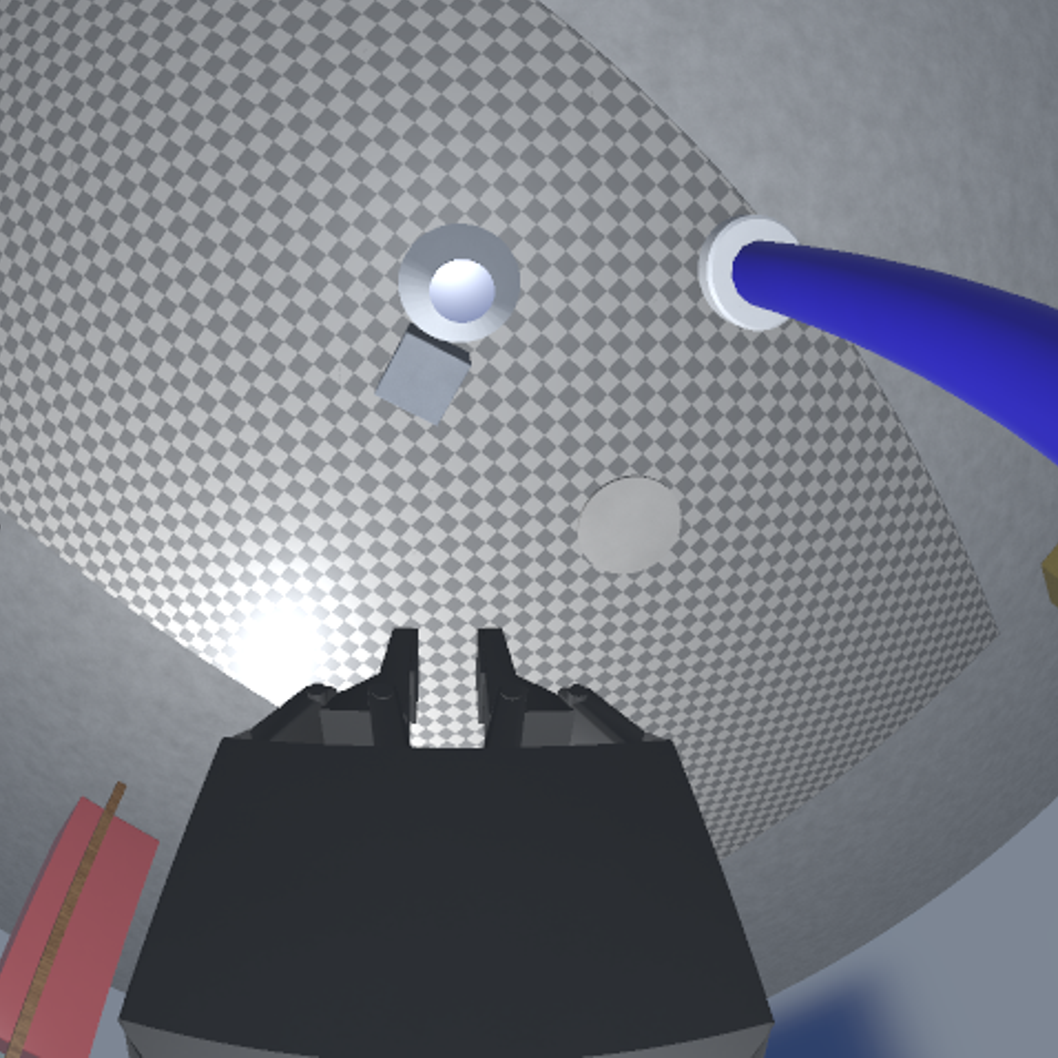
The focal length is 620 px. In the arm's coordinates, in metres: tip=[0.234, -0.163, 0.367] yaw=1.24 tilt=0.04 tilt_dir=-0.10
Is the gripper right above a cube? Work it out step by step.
Cube: pixel (423, 375)
Going straight down, the gripper lands at: (445, 394)
Gap right in the picture ≈ -0.014 m
Gap up in the picture ≈ 0.014 m
Picture right, in the arm's axes = (cos(yaw), sin(yaw)) = (cos(1.24), sin(1.24)) = (0.325, 0.946)
Picture up, in the arm's axes = (-sin(yaw), cos(yaw)) = (-0.946, 0.325)
Move = gap right * picture right + gap up * picture up = -0.014 * (0.325, 0.946) + 0.014 * (-0.946, 0.325) = (-0.018, -0.009) m
Target = tip + move = (0.234, -0.163) + (-0.018, -0.009) = (0.216, -0.172) m
Distance to move = sqrt((-0.018)^2 + (-0.009)^2) = 0.02012 m
Lined up (within 0.02 m)? 0.02012 >= 0.02, so no
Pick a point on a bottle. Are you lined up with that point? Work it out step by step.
Bottle: pixel (459, 282)
Going straight down, the gripper lands at: (445, 394)
Gap right in the picture ≈ 0.006 m
Gap up in the picture ≈ 0.084 m
Picture right, in the arm's axes = (cos(yaw), sin(yaw)) = (cos(1.24), sin(1.24)) = (0.325, 0.946)
Picture up, in the arm's axes = (-sin(yaw), cos(yaw)) = (-0.946, 0.325)
Move = gap right * picture right + gap up * picture up = 0.006 * (0.325, 0.946) + 0.084 * (-0.946, 0.325) = (-0.078, 0.033) m
Target = tip + move = (0.234, -0.163) + (-0.078, 0.033) = (0.156, -0.130) m
Distance to move = sqrt((-0.078)^2 + 0.033^2) = 0.085 m
Lined up (within 0.02 m)? 0.085 >= 0.02, so no
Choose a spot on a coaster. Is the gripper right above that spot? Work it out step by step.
Coaster: pixel (629, 525)
Going straight down, the gripper lands at: (445, 394)
Gap right in the picture ≈ 0.157 m
Gap up in the picture ≈ -0.121 m
Picture right, in the arm's axes = (cos(yaw), sin(yaw)) = (cos(1.24), sin(1.24)) = (0.325, 0.946)
Picture up, in the arm's axes = (-sin(yaw), cos(yaw)) = (-0.946, 0.325)
Move = gap right * picture right + gap up * picture up = 0.157 * (0.325, 0.946) + (-0.121) * (-0.946, 0.325) = (0.165, 0.109) m
Target = tip + move = (0.234, -0.163) + (0.165, 0.109) = (0.399, -0.054) m
Distance to move = sqrt(0.165^2 + 0.109^2) = 0.198 m
Lined up (within 0.02 m)? 0.198 >= 0.02, so no
